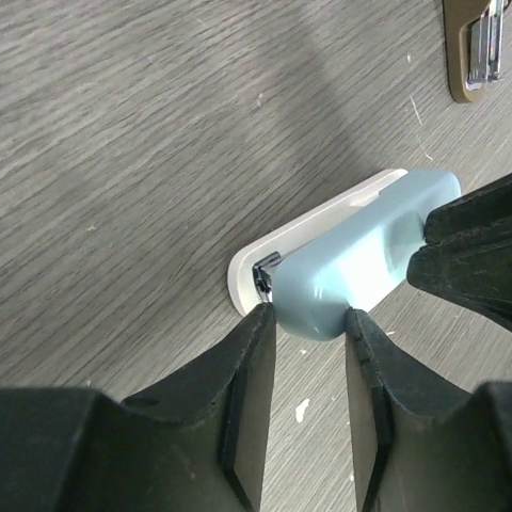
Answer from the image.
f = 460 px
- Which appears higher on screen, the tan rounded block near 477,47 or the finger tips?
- the tan rounded block near 477,47
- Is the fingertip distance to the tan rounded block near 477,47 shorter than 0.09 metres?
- no
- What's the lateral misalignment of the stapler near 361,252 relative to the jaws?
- 1.8 centimetres right
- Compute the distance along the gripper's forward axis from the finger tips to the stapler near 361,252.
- 1.8 centimetres
